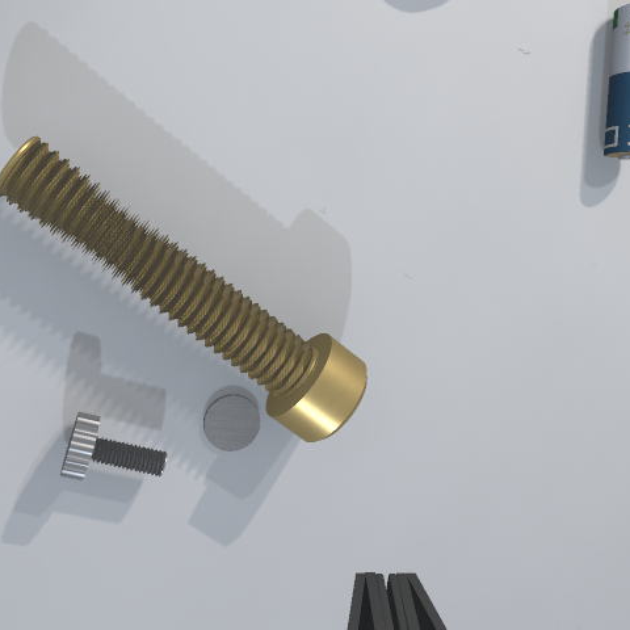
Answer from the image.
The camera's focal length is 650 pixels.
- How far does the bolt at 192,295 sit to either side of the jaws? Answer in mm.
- Approximately 39 mm left.
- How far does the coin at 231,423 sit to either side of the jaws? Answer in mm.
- Approximately 29 mm left.
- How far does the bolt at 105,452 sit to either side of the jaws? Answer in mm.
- Approximately 65 mm left.
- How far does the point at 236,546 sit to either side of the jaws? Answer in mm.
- Approximately 28 mm left.
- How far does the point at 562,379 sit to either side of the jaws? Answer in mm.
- Approximately 93 mm right.
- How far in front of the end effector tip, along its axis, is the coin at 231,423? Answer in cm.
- Approx. 9.9 cm.
